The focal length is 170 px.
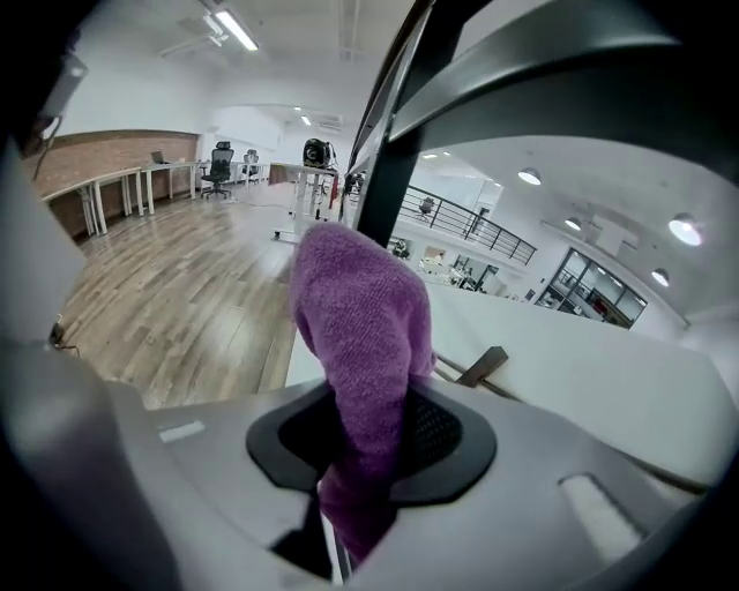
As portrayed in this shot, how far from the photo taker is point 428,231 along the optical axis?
4432 millimetres

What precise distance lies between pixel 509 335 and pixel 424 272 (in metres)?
4.66

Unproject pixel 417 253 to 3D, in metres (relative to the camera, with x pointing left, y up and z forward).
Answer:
(-1.296, 1.071, 4.934)

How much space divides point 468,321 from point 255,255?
2.23 metres

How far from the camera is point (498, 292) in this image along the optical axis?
22.757 ft

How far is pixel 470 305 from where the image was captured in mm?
1808

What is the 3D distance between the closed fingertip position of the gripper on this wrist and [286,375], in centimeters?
70.8

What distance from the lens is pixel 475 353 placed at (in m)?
1.60

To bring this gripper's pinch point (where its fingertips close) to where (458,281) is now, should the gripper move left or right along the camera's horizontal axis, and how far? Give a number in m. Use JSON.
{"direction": "right", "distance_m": 3.285}

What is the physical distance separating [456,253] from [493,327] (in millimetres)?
4065

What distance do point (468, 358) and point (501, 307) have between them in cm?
64.8

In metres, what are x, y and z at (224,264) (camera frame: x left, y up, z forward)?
(1.148, 0.195, 1.104)

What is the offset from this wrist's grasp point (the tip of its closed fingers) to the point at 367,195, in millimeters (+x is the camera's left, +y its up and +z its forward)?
(-2, 147, 54)

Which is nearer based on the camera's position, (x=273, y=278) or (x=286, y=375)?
(x=286, y=375)

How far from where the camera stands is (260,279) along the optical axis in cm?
110.2

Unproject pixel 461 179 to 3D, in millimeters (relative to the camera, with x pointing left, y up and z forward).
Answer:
(-3634, 4557, 6022)

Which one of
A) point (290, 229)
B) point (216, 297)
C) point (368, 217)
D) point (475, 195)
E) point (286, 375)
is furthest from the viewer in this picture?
point (475, 195)

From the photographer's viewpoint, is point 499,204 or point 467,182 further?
point 467,182

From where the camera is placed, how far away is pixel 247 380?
56.9 cm

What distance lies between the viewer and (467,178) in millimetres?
5689

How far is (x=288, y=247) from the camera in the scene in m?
1.62

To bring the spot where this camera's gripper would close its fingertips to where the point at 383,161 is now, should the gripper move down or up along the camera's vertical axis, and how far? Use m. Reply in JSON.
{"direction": "up", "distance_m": 0.177}

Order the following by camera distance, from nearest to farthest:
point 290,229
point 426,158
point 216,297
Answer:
point 216,297, point 290,229, point 426,158

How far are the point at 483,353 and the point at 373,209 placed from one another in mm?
1870

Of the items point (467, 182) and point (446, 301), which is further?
point (467, 182)

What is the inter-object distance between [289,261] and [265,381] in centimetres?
106.7

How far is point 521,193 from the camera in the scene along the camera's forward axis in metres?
4.09
